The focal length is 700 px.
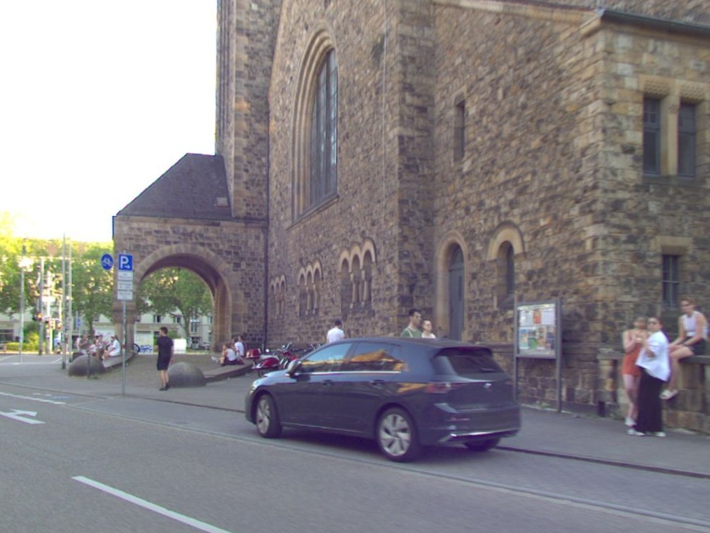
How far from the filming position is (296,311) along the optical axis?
91.3 ft

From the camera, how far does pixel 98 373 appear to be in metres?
25.0

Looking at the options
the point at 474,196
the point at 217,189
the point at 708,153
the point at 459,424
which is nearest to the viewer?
the point at 459,424

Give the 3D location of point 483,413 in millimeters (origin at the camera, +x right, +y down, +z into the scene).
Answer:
(1463, 1626, 7939)

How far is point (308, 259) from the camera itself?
87.0 ft

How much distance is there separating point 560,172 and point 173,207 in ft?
75.6

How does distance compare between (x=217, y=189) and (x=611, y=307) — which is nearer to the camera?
(x=611, y=307)

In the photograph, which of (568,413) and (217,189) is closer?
(568,413)

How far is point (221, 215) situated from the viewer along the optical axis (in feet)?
110

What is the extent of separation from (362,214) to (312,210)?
625 centimetres

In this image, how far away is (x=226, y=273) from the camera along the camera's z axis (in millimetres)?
32837

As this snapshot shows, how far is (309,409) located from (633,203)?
280 inches

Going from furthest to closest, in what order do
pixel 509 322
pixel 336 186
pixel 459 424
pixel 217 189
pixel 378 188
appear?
1. pixel 217 189
2. pixel 336 186
3. pixel 378 188
4. pixel 509 322
5. pixel 459 424

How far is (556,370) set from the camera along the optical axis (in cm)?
1328

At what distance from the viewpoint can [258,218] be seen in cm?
3369

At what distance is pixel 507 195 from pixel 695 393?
632 cm

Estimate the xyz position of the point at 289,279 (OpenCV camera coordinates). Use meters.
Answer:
(-2.73, 0.54, 29.19)

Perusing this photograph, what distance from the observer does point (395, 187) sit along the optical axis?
60.9 feet

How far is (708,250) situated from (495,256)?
166 inches

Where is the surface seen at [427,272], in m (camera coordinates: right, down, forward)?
(1.88, 0.17, 18.61)

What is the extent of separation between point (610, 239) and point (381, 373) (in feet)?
19.6

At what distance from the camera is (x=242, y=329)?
108 ft

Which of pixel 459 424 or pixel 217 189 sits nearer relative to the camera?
pixel 459 424
